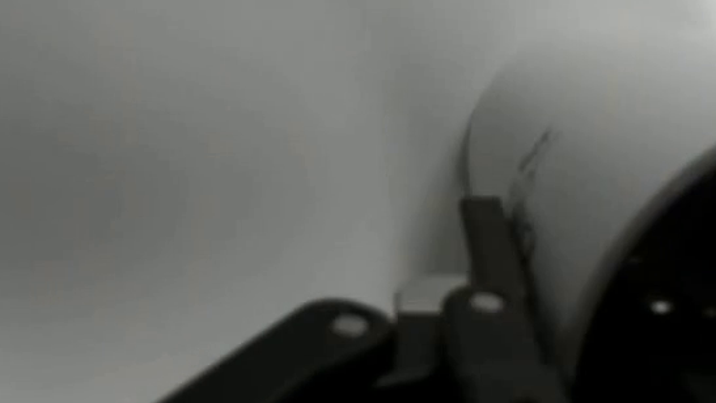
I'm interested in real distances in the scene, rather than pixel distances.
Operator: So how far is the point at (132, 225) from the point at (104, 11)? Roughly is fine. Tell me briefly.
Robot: About 0.05 metres apart.
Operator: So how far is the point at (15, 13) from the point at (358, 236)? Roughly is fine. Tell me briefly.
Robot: About 0.10 metres apart.
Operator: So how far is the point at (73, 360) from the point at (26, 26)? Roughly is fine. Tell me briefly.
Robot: About 0.09 metres apart.
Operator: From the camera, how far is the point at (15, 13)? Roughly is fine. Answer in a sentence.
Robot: It's about 0.22 metres away.
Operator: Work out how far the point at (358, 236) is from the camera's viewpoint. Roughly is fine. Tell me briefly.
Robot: 0.25 metres.
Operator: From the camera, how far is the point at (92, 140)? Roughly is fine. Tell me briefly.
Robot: 0.24 metres.
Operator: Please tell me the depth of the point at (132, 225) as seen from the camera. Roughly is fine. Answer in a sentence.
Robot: I'd estimate 0.24 metres.
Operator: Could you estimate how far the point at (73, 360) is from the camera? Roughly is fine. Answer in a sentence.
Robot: The point at (73, 360) sits about 0.25 metres away.
